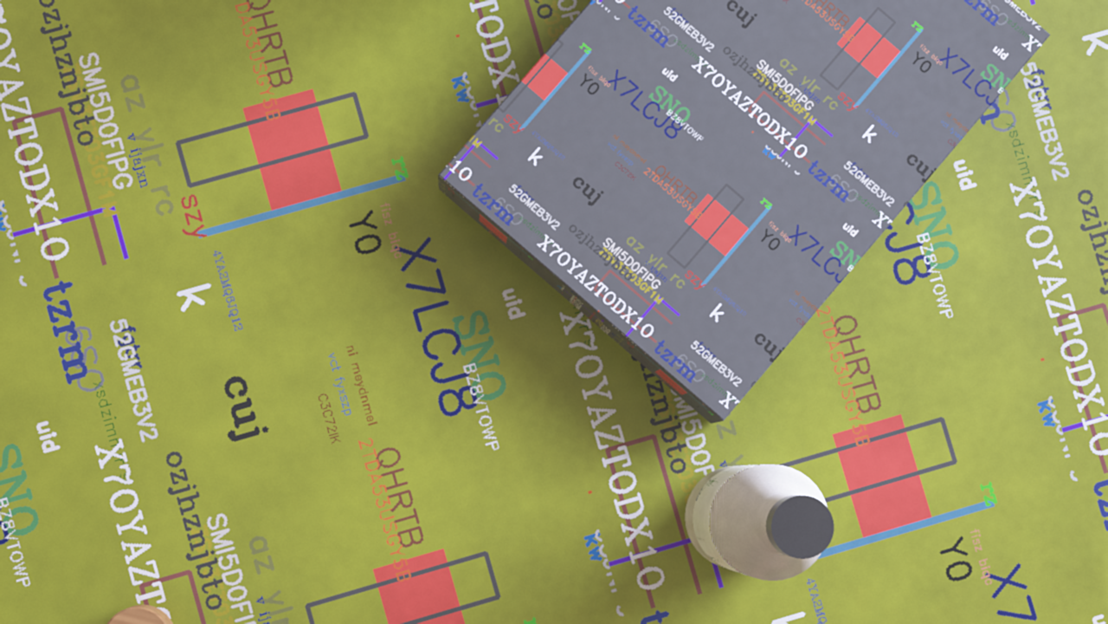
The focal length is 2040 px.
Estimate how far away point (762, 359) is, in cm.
114.6
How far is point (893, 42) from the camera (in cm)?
116.4
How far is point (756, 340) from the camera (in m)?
1.147
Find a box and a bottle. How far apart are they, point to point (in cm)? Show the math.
Box: at (727, 162), depth ≈ 115.4 cm
Bottle: at (759, 520), depth ≈ 100.3 cm
Offset in the image plane ≈ 18.7 cm
Depth offset = 115.4 − 100.3 = 15.1 cm
Total distance = √(offset in the image plane² + depth offset²) = √(18.7² + 15.1²) = 24.0 cm
